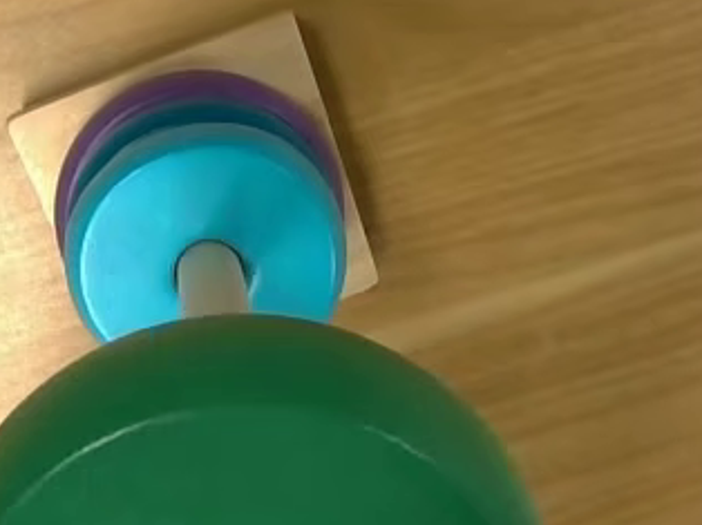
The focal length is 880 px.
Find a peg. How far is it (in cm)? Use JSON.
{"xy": [211, 287], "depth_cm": 17.3}
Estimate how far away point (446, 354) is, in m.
0.293
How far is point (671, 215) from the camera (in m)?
0.280
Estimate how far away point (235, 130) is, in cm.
19.5
